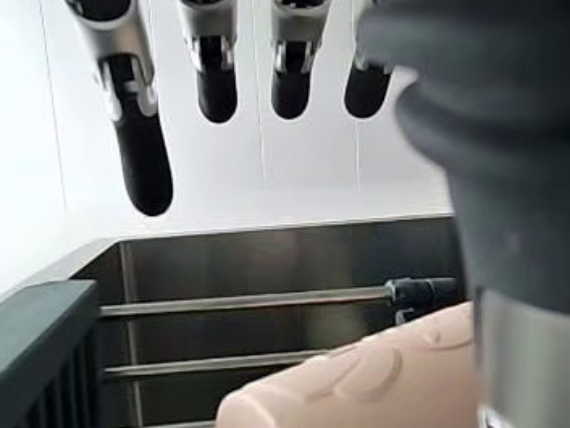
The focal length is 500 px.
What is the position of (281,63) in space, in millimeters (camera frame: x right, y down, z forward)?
(-1, -52, 176)

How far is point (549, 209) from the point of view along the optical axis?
5.5cm

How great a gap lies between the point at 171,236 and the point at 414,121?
36.0 centimetres

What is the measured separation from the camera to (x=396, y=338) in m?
0.13

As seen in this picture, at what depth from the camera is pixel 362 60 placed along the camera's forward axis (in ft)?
0.52

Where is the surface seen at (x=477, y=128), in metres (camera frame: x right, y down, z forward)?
(0.021, -0.010, 0.057)

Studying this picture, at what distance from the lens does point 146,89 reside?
13.4 cm

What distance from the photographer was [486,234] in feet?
0.20

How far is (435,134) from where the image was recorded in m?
0.06

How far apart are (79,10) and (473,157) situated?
0.10 meters

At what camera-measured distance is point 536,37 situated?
0.159 feet

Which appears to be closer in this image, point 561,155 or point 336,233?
point 561,155

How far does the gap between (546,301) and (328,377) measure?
5.8cm

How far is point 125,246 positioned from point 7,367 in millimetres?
274

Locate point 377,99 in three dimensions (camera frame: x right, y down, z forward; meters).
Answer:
(0.032, -0.040, 0.175)

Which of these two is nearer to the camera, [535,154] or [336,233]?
[535,154]

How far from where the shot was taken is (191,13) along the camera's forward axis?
143 mm

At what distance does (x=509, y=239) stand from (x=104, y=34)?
10.3 cm

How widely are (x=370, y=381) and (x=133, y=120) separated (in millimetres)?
90

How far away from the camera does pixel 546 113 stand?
5.1cm

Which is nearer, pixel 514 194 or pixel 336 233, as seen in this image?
pixel 514 194
